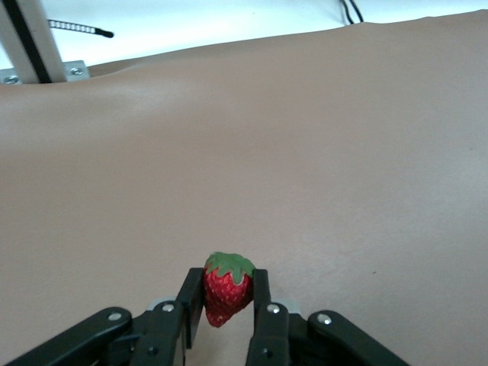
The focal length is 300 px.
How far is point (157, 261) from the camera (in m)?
0.225
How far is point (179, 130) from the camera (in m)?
0.303
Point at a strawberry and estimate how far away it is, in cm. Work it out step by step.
Position in the image: (227, 277)
Opposite edges: (225, 322), (230, 254)
Size in pixels = sqrt((230 - 225)^2 + (322 - 254)^2) = 68 px
True size ≈ 3.4 cm
Depth = focal length * true size / size in pixels = 300 * 3.4 / 68 = 15.0 cm
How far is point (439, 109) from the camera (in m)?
0.414
